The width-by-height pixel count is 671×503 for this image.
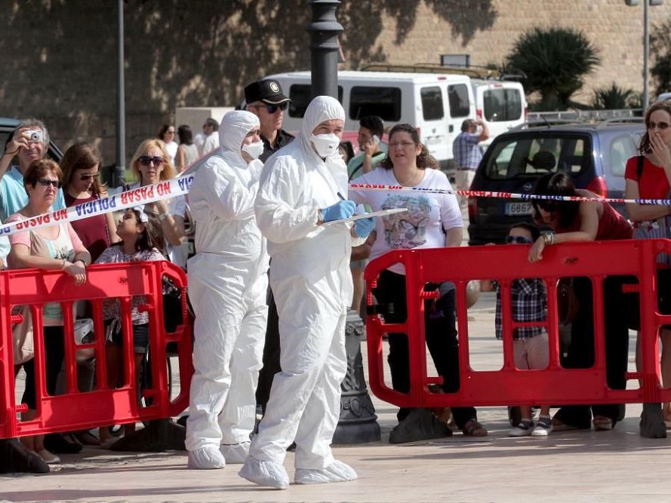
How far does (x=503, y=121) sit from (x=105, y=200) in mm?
48872

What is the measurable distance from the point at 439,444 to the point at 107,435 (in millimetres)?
2122

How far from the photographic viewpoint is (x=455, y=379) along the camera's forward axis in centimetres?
1678

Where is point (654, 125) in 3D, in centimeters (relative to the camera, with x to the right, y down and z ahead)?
(178, -70, 1680)

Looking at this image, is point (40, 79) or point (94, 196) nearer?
point (94, 196)

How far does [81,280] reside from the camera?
15477 millimetres

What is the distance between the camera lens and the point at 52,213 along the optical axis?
1538 centimetres

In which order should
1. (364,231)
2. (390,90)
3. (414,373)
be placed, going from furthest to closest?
(390,90)
(414,373)
(364,231)

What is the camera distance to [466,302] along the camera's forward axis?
54.3ft

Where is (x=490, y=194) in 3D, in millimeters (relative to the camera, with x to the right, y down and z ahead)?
(928, -339, 18031)

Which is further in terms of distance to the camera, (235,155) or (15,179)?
(15,179)

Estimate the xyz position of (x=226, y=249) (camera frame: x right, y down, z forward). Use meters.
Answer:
(-0.54, -0.01, 14.85)

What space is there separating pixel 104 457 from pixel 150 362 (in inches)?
23.4

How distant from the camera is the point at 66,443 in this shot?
54.6 feet

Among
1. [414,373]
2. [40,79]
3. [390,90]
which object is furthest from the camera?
[40,79]

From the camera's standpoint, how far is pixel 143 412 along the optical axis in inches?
641

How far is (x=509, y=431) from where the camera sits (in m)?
16.9

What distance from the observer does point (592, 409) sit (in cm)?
1702

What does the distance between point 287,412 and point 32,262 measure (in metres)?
2.50

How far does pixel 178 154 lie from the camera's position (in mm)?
50532

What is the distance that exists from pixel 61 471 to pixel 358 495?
109 inches

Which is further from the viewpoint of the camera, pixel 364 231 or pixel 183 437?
pixel 183 437

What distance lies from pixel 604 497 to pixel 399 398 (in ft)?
14.2
